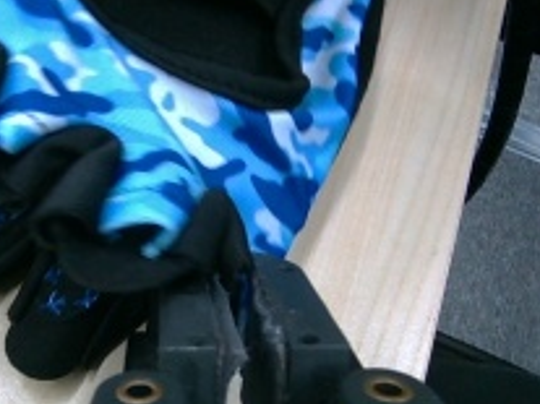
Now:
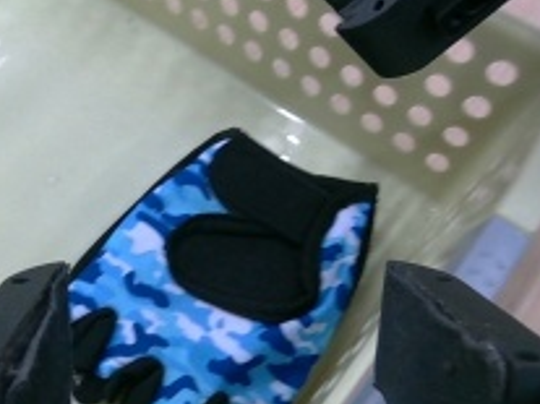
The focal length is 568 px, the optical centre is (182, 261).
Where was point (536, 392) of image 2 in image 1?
on the gripper
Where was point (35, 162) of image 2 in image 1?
out of view
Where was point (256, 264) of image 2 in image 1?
moved
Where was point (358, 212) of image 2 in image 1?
moved
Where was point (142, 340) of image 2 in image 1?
moved
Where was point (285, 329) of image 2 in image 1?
moved
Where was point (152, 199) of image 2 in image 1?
out of view
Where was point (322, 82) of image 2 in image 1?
out of view
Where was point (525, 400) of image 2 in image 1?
on the gripper
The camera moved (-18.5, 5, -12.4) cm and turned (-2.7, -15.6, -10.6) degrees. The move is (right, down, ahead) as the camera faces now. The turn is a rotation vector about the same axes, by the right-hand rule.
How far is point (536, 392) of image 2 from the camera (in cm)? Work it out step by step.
In image 1: it moves with the camera, so can't triangulate
Estimated depth ≈ 6.8 cm
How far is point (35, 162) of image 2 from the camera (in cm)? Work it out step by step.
In image 1: out of view, so can't triangulate
Estimated depth ≈ 24.7 cm
